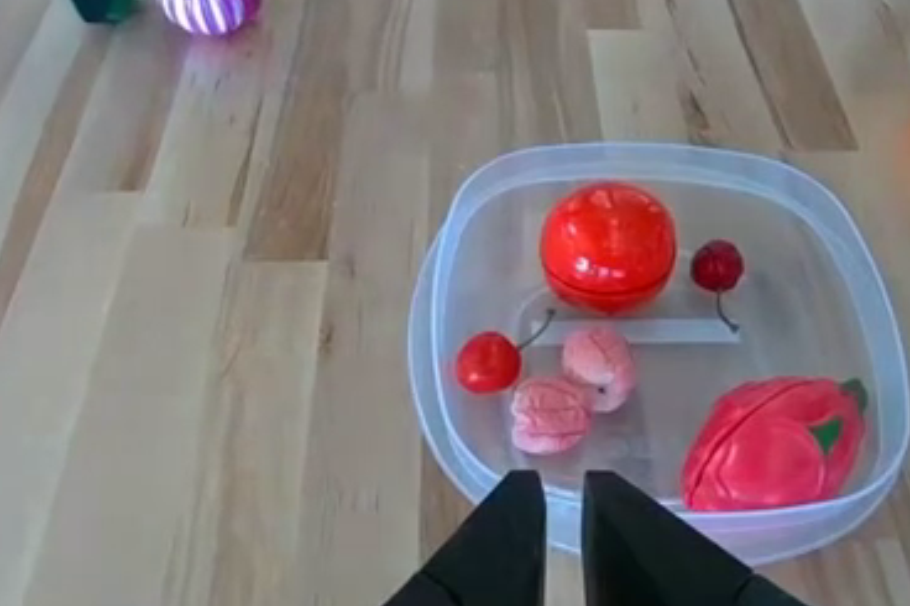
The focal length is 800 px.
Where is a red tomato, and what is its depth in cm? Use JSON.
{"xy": [609, 243], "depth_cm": 30.4}
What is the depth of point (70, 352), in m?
0.34
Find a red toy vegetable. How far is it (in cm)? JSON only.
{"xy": [775, 451], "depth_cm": 26.6}
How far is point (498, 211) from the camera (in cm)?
37.7
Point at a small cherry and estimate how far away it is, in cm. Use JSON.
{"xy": [720, 263], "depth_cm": 33.8}
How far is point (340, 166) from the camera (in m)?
0.40
